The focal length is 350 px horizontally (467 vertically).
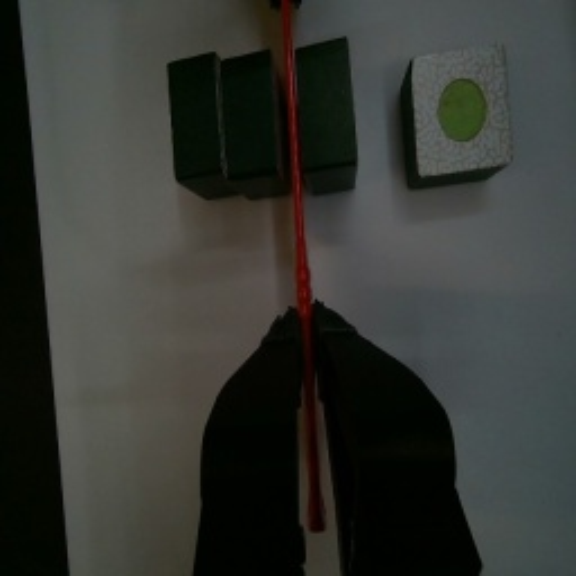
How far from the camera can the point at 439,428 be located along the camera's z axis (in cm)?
7.2

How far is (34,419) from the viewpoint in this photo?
0.595 feet

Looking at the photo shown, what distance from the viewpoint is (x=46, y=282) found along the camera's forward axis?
0.178 m

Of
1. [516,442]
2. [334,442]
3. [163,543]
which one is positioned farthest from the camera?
[163,543]

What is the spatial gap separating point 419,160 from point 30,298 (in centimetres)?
19.2

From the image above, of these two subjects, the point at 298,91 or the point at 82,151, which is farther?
the point at 82,151

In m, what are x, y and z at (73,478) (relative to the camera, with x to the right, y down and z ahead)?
(-0.112, 0.073, 0.180)

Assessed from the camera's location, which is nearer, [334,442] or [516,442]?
[334,442]

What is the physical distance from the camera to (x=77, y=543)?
0.593 feet

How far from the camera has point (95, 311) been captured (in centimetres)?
17.5

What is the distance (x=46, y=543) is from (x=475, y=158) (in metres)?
0.244

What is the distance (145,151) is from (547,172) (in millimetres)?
178

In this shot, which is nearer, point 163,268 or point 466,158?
point 466,158

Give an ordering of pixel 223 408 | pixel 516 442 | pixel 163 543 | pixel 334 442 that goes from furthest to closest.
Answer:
pixel 163 543, pixel 516 442, pixel 334 442, pixel 223 408

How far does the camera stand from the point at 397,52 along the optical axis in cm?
15.1

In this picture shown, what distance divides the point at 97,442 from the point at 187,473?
0.049m

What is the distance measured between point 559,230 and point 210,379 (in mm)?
160

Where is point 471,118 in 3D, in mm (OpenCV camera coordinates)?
(65, -46, 126)

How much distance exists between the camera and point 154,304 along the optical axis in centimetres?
17.0

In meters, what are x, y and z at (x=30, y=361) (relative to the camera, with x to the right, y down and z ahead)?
(-0.135, 0.028, 0.181)

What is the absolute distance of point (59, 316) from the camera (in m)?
0.177

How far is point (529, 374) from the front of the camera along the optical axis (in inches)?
5.84

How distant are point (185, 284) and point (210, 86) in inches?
2.79
